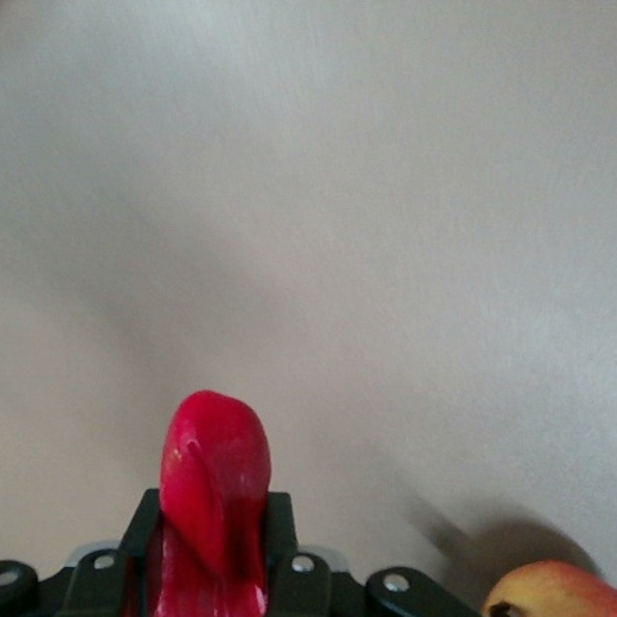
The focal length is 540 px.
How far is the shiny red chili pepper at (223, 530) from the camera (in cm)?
14.2
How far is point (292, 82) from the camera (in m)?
0.262
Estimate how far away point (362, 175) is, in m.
0.264
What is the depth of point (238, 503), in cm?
13.2
